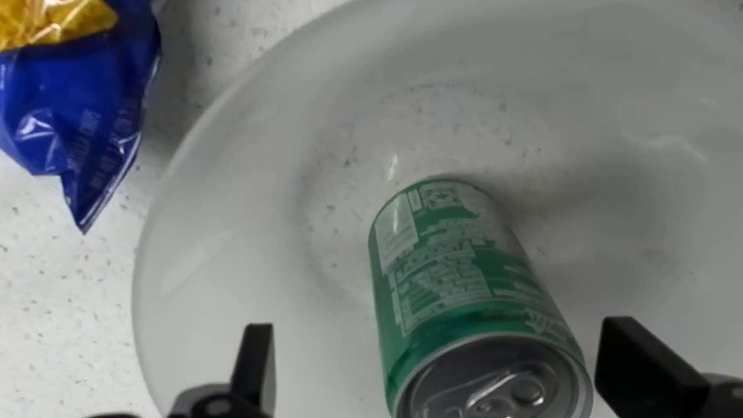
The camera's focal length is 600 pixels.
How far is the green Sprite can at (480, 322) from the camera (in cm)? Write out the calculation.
Physical size ≈ 5.2 cm
Opposite edges: (383, 371), (545, 290)
Apparent size = √((545 - 383)² + (371 - 290)²) = 181 px
Depth = focal length · physical size / apparent size = 600 · 5.2 / 181 = 17.2 cm
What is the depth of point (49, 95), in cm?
18.3
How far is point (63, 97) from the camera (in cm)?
18.4
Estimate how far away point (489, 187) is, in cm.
24.5
